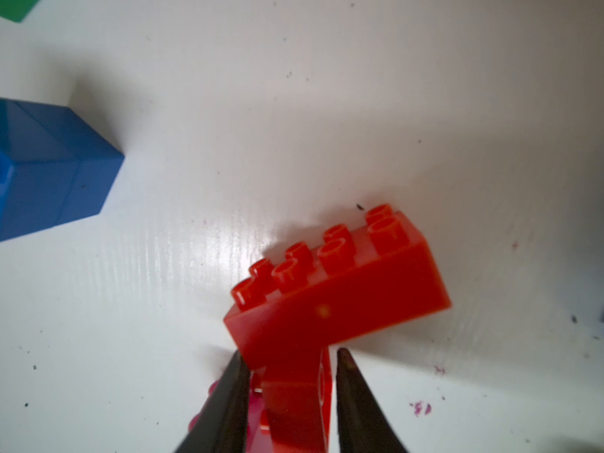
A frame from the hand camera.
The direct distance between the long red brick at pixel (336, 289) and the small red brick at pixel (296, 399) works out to 0.033 metres.
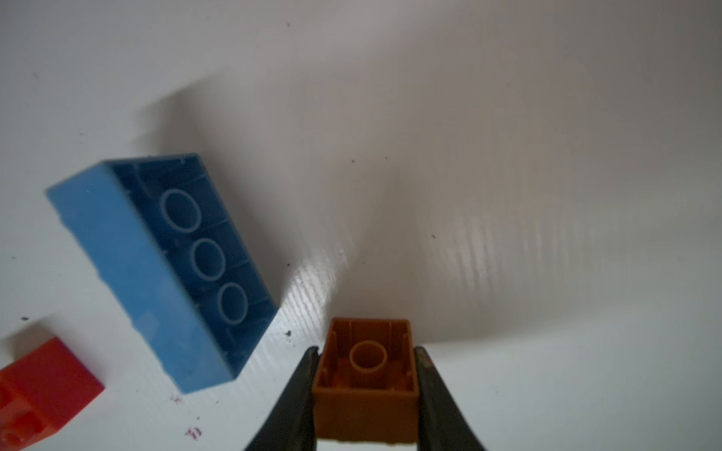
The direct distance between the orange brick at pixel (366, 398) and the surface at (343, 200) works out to 0.058 metres.
